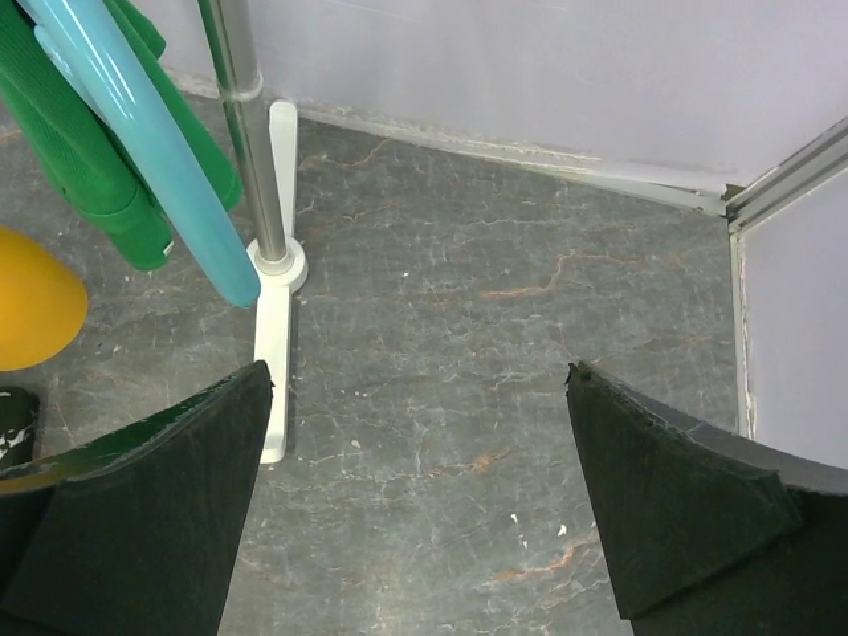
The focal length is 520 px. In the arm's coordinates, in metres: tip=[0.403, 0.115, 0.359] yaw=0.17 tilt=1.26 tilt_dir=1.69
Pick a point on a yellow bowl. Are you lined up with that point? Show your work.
Yellow bowl: pixel (43, 294)
Where the gripper would land if lowered vertically: (366, 473)
Error right in the picture ≈ -0.213 m
Error up in the picture ≈ 0.092 m
Picture right, in the arm's axes = (cos(yaw), sin(yaw)) = (cos(0.17), sin(0.17)) = (0.986, 0.169)
Picture up, in the arm's axes = (-sin(yaw), cos(yaw)) = (-0.169, 0.986)
Move = error right × picture right + error up × picture up = -0.213 × (0.986, 0.169) + 0.092 × (-0.169, 0.986) = (-0.226, 0.055) m
Target = tip + move = (0.403, 0.115) + (-0.226, 0.055) = (0.177, 0.170) m
Length of the move = √((-0.226)² + 0.055²) = 0.233 m
Lined up (within 0.02 m)? 0.233 ≥ 0.02, so no
